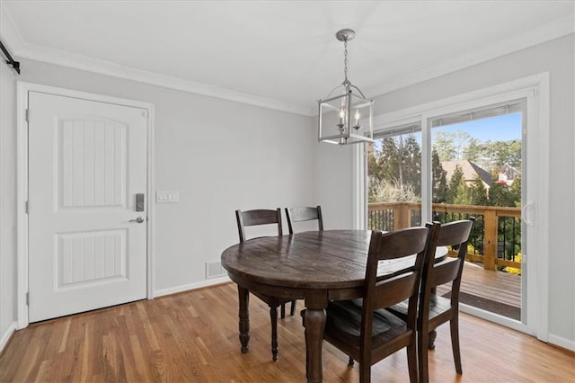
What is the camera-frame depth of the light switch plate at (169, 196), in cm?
309.4
